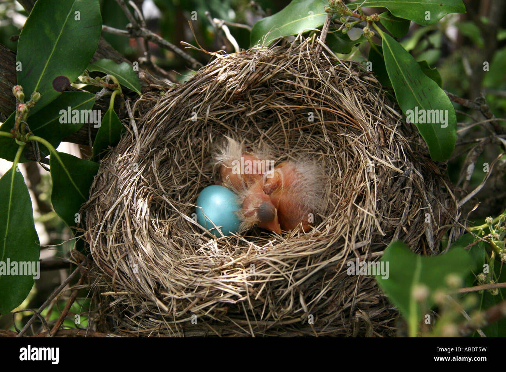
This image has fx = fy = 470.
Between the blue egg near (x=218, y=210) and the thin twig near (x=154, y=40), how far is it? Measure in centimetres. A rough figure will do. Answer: 10 cm.
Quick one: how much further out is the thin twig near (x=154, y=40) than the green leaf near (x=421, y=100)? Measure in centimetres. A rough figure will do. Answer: 6 cm.
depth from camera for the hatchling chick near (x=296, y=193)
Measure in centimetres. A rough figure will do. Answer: 24 cm.
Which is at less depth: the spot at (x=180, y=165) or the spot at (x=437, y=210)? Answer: The spot at (x=437, y=210).
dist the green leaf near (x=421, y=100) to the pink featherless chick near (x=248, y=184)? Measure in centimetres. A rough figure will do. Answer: 10 cm.
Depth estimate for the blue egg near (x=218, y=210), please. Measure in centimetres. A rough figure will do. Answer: 23 cm.
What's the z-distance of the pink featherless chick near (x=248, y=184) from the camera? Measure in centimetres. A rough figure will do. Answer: 25 cm.
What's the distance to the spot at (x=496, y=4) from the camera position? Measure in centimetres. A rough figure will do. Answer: 30 cm.
